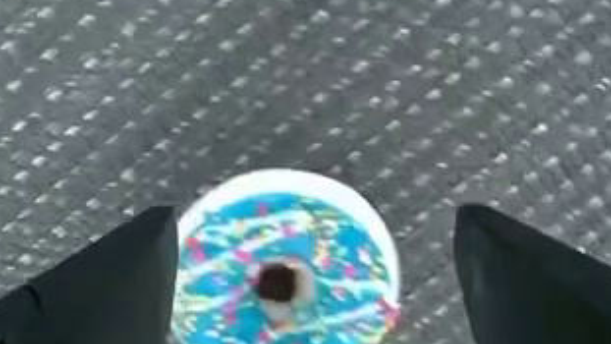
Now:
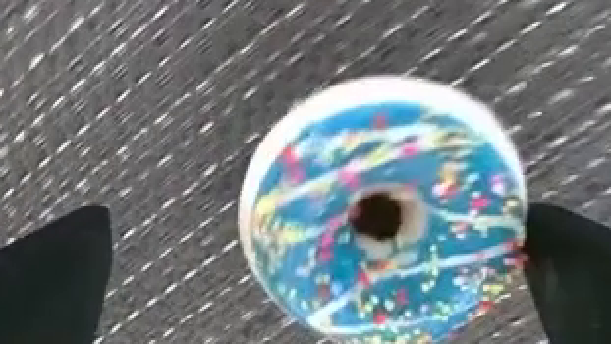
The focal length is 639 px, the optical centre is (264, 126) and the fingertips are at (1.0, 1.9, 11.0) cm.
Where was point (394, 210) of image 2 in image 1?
[290, 277]
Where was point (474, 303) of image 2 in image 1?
out of view
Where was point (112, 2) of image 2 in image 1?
[48, 108]
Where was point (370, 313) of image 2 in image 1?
out of view
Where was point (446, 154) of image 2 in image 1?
[319, 233]
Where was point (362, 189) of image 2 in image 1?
[258, 263]
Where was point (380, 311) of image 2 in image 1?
out of view
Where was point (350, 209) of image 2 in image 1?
[251, 279]
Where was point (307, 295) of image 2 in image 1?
out of view
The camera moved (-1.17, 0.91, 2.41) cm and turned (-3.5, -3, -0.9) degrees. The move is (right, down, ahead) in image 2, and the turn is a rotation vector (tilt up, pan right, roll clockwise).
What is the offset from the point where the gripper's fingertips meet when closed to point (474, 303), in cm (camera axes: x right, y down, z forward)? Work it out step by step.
In image 1: out of view, so can't triangulate
Estimated depth ~ 10.6 cm
Right of the camera = (x - centre x) * depth / focal length = (474 - 264) * 10.6 / 639 = 3.5 cm
Down from the camera = (y - centre y) * depth / focal length = (303 - 126) * 10.6 / 639 = 2.9 cm
Offset = (right, down, depth) - fingertips = (3.5, 2.9, 10.6) - (1.0, 1.9, 11.0) = (2.5, 1.0, -0.4) cm
Between the fingers? maybe
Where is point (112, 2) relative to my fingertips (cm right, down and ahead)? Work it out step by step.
In image 1: (48, 108)
Lens distortion: small
Without the rotation = (48, 108) rotated by (3.5, 3, 0.9) degrees = (85, 66)
Parallax in y = 66 - 2 = 64 px
Pixels from centre = 66 - 126 = -60 px
Depth = (focal length * move down - pixels from centre * move ahead) / parallax = (639 * 0.91 - (-60) * 2.41) / 64 = (581.49 - (-144.6)) / 64 = 726.09 / 64 = 11.3 cm
Right of the camera = (x - centre x) * depth / focal length = (112 - 264) * 11.3 / 639 = -2.7 cm
Down from the camera = (y - centre y) * depth / focal length = (2 - 126) * 11.3 / 639 = -2.2 cm
Offset = (right, down, depth) - fingertips = (-2.7, -2.2, 11.3) - (1.0, 1.9, 11.0) = (-3.7, -4.1, 0.3) cm
Between the fingers? no
